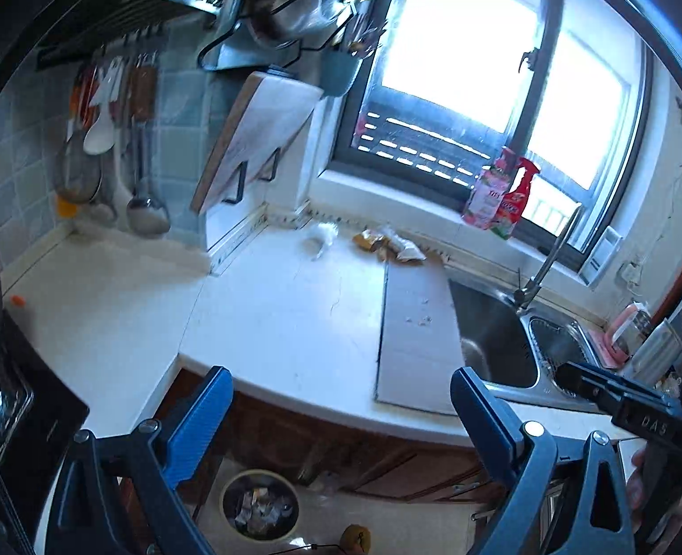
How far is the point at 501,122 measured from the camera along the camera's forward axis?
0.679 meters

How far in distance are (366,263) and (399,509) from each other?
95.6 cm

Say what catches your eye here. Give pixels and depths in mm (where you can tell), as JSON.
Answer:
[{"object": "cutting board", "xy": [255, 134], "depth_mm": 364}, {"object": "white counter", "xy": [278, 322], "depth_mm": 446}, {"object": "crumpled white tissue", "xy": [322, 235], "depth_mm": 644}, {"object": "round bin", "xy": [260, 504], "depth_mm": 613}, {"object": "black hob", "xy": [24, 402]}]

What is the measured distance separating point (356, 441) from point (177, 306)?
38.5cm

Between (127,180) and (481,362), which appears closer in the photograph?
(127,180)

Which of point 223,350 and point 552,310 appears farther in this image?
point 552,310

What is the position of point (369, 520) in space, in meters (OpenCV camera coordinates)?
(0.112, 0.900, 0.724)

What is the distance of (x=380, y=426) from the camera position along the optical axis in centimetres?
34.9

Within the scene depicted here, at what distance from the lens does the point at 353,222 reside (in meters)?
0.784

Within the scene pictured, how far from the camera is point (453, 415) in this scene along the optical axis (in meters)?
0.367

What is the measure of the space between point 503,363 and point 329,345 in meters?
0.561

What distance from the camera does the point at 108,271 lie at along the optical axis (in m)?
0.419

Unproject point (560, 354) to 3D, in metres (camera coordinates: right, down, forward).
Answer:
(0.749, 0.245, 0.685)

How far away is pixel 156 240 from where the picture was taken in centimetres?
47.2

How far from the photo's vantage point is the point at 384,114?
0.755 meters

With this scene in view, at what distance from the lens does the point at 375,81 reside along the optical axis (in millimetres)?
698

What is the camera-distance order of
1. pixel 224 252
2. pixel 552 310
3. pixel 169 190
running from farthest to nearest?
pixel 552 310
pixel 224 252
pixel 169 190

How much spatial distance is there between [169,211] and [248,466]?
844 mm
